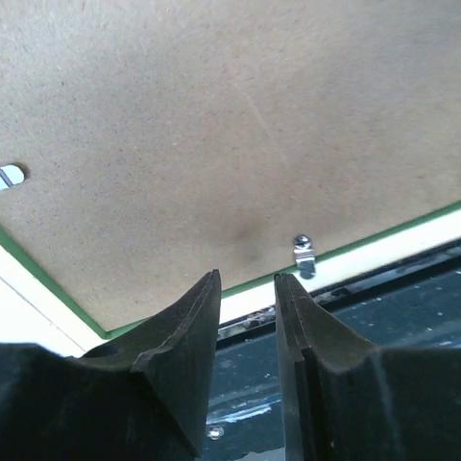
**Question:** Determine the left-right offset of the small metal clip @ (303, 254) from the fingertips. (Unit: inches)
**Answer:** 0.9 right

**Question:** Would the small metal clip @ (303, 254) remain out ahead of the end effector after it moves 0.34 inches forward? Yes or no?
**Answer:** Yes

